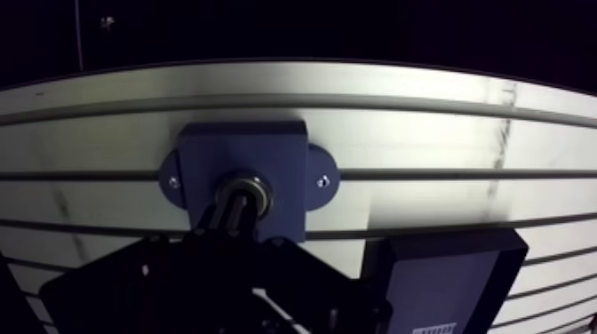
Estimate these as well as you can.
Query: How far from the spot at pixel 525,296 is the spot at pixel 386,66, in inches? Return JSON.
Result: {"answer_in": 12}
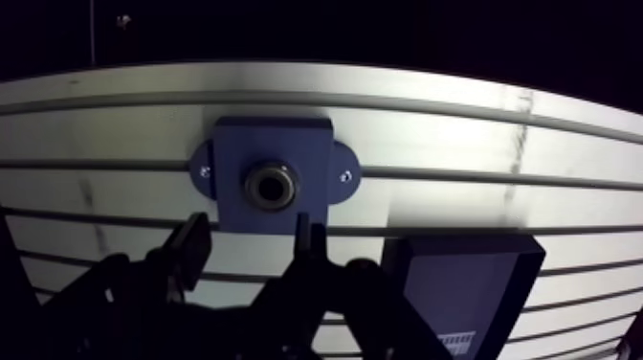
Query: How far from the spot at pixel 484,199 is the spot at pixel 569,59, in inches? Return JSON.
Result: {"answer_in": 35}
